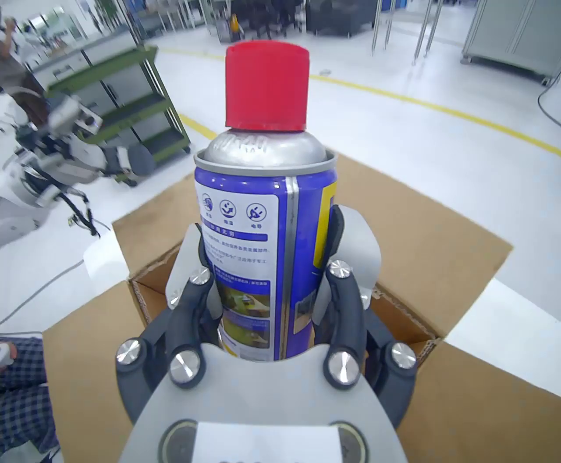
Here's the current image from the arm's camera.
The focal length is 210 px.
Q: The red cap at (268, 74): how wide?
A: approx. 1.2 in
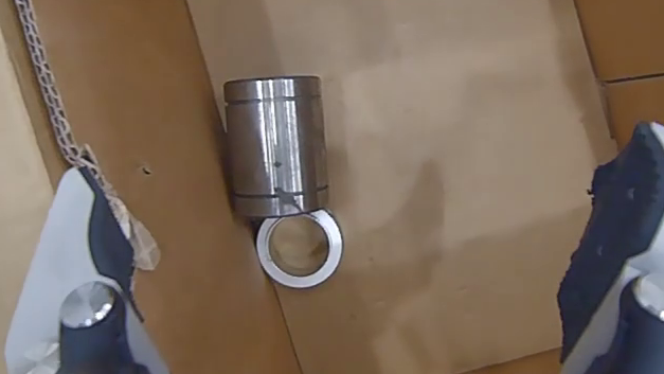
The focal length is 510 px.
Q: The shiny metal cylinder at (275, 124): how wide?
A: approx. 1.9 in
